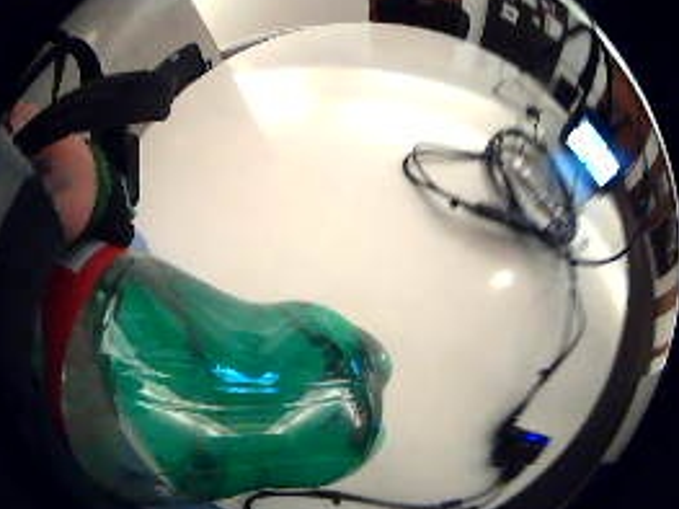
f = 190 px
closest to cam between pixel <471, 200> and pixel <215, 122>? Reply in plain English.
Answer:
In this photo, of pixel <471, 200> and pixel <215, 122>, the one closer to the camera is pixel <471, 200>.
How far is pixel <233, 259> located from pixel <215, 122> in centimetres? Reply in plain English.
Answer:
Between pixel <233, 259> and pixel <215, 122>, the distance is 25.7 cm.
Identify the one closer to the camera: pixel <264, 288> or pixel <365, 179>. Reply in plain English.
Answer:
Of pixel <264, 288> and pixel <365, 179>, nearest the camera position is pixel <264, 288>.
